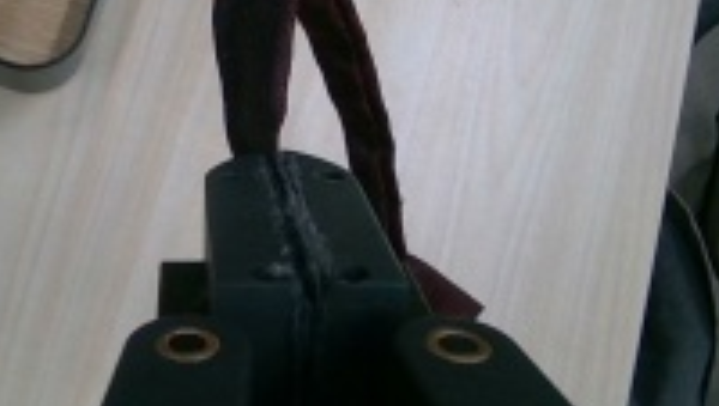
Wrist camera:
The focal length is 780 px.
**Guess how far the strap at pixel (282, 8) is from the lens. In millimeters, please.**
I'd say 123 millimeters.

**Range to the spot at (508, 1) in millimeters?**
About 322 millimeters from the camera.

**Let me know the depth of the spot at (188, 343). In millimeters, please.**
73 millimeters.

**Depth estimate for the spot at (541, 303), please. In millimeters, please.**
Estimated at 307 millimeters.

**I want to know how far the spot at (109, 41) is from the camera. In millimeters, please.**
Maybe 263 millimeters.

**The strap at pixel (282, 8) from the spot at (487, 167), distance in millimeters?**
Estimated: 194 millimeters.

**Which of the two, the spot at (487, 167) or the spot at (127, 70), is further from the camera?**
The spot at (487, 167) is further.

